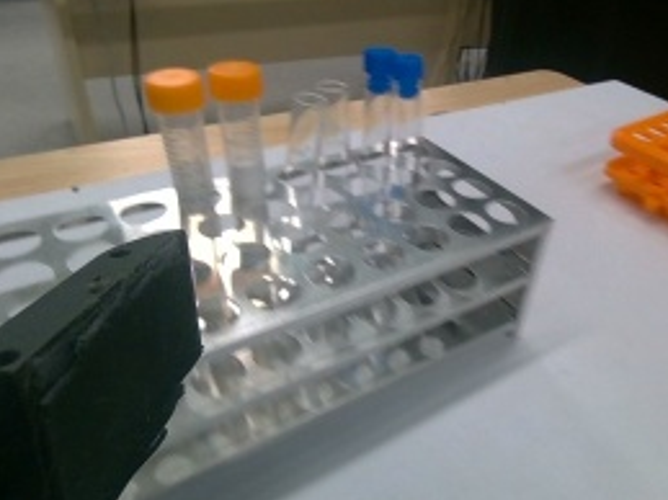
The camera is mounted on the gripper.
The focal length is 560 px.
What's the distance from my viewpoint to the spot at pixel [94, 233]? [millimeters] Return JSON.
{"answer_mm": 232}

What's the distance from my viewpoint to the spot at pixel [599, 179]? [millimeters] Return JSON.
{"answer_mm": 436}

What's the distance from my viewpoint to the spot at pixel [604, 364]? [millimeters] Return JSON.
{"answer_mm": 276}

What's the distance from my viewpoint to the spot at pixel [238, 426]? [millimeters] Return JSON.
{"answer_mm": 220}

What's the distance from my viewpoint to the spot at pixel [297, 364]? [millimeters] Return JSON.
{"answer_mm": 215}

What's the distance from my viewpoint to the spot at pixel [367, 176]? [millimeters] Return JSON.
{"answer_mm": 275}

